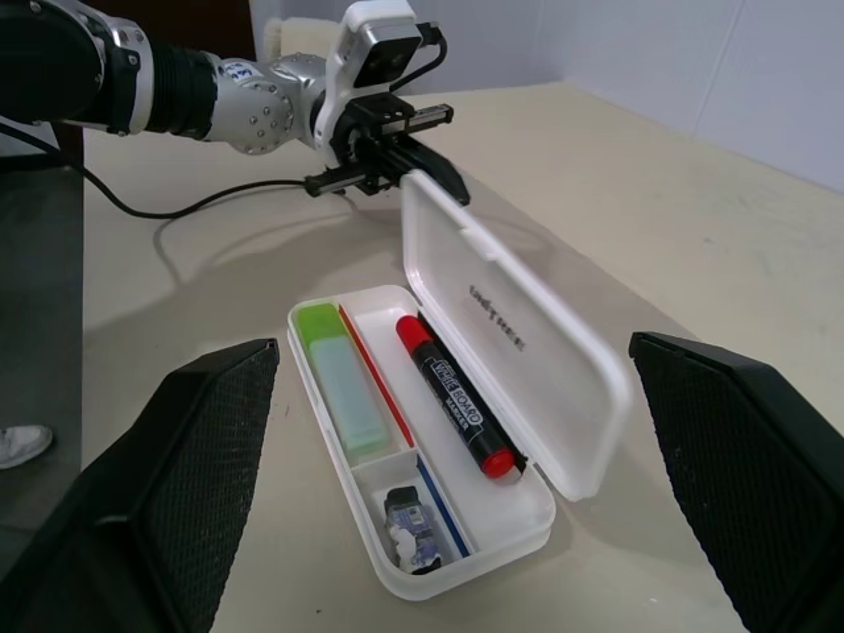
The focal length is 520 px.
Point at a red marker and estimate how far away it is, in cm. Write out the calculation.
Pixel: (464, 408)
Endpoints: (441, 403), (471, 385)
Span in pixels = sqrt((471 - 441)**2 + (403 - 385)**2) = 35 px
Real span ~ 2.0 cm
Depth = focal length * real span / span in pixels = 520 * 2.0 / 35 = 29.7 cm
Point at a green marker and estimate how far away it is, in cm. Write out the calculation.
Pixel: (352, 408)
Endpoints: (320, 388), (363, 371)
Span in pixels = sqrt((363 - 320)**2 + (388 - 371)**2) = 46 px
Real span ~ 2.7 cm
Depth = focal length * real span / span in pixels = 520 * 2.7 / 46 = 30.5 cm
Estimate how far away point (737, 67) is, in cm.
67.9
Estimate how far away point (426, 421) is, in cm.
29.3
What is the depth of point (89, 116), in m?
0.30
